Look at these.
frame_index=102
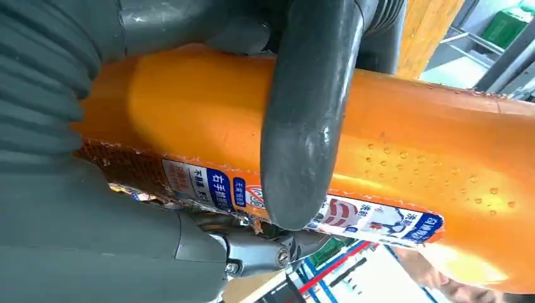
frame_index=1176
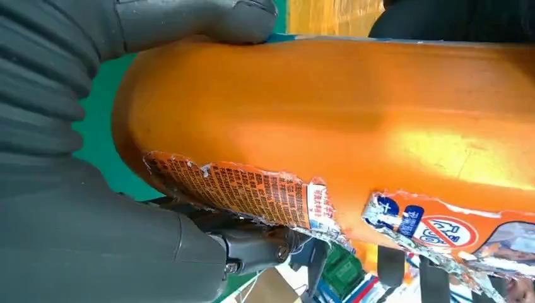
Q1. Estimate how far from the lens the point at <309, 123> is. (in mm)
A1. 89

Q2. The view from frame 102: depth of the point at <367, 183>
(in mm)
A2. 99

